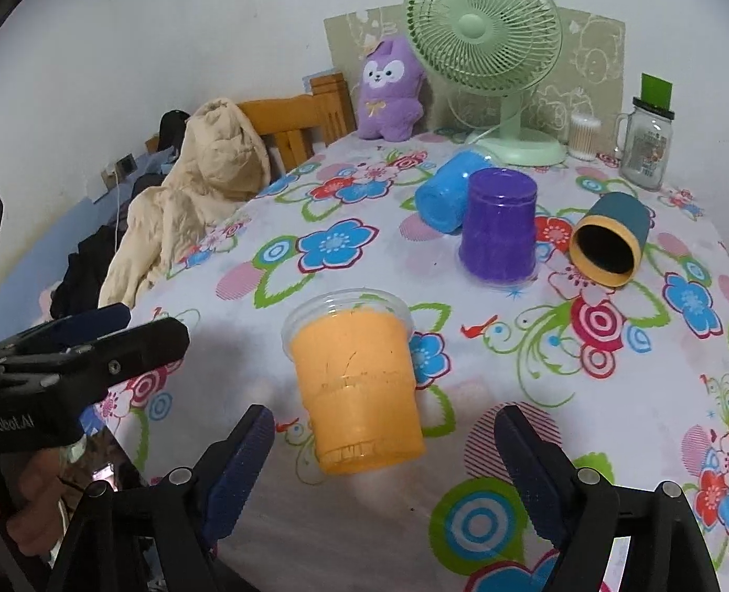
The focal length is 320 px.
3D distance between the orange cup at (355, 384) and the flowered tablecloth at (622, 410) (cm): 17.2
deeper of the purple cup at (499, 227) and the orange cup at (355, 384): purple cup
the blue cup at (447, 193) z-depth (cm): 27.6
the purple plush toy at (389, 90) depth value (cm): 50.5
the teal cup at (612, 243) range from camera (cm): 24.3
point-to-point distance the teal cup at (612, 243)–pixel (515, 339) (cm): 16.2
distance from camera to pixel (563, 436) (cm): 15.0
